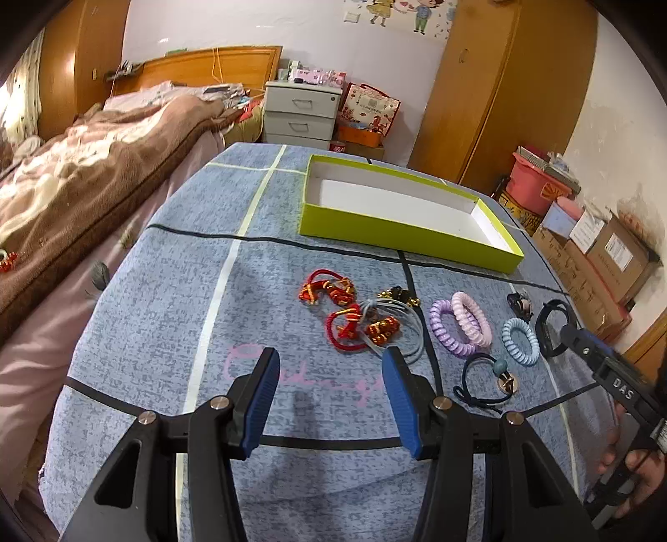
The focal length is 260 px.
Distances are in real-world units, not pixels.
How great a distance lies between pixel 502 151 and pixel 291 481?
52.47 inches

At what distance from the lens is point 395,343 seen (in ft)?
0.583

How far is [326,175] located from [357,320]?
0.253 meters

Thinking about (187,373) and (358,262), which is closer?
(187,373)

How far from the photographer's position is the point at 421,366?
165 mm

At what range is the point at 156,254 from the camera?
0.596ft

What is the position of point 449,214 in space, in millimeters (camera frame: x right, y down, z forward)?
(181, -110, 346)

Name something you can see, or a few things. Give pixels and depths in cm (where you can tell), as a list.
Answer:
- brown blanket [84, 175]
- bead [500, 367]: 16.7 cm

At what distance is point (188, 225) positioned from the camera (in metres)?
0.218

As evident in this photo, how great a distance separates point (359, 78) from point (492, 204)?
1.493 metres

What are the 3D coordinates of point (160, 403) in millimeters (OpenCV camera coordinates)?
(-97, 67, 113)

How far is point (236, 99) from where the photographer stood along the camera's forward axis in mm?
1123

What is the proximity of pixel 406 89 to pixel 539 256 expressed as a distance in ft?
5.368

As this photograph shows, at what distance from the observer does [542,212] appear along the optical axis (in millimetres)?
852

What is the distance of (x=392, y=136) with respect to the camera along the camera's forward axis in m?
1.596

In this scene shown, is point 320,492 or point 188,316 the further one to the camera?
point 188,316

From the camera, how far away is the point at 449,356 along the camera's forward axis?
0.176 meters

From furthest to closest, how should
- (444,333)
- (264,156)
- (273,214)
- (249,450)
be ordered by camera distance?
(264,156)
(273,214)
(444,333)
(249,450)
